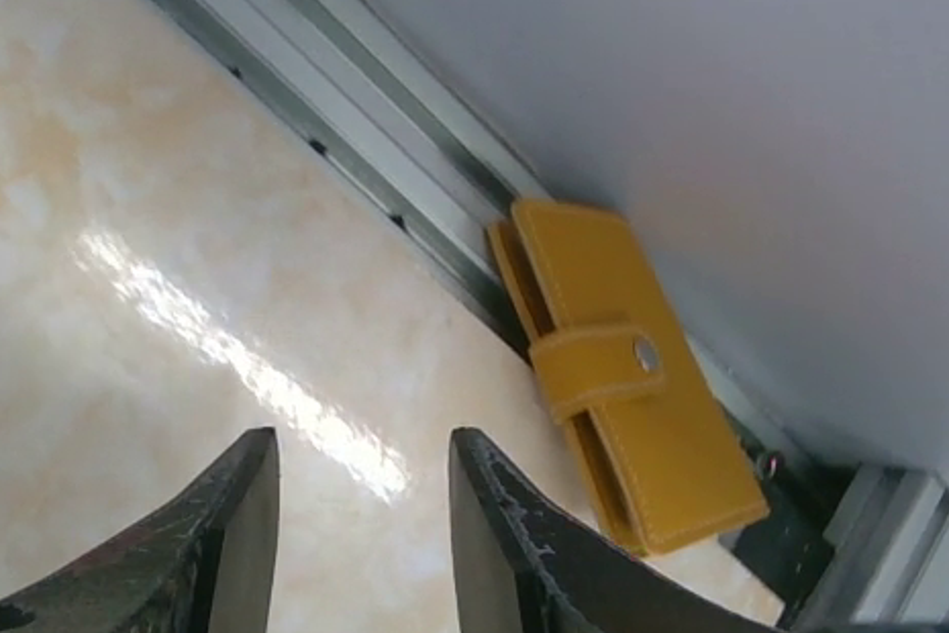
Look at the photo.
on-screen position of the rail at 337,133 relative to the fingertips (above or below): Above.
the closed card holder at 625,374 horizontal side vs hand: Right.
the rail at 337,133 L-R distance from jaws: 9 mm left.
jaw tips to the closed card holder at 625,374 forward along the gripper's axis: 64 mm.
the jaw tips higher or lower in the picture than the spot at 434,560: Higher.
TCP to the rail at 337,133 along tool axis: 122 mm.
